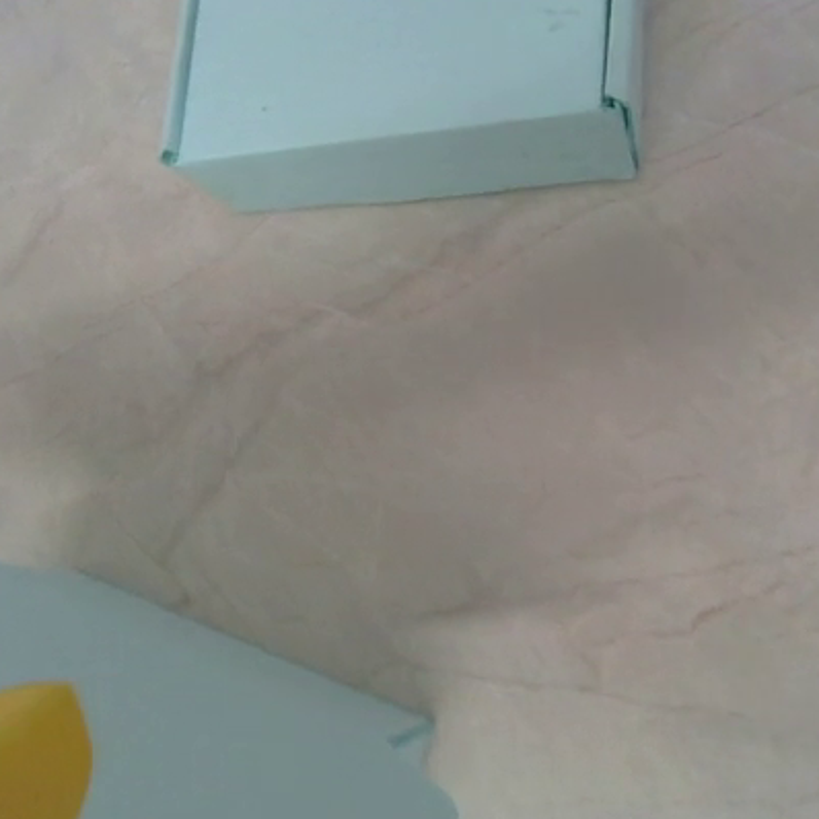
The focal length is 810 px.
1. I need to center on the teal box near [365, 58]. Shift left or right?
left
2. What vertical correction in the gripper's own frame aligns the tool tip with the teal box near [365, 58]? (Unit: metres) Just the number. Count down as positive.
-0.062
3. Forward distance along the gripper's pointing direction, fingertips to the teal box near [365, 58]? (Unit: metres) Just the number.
0.201
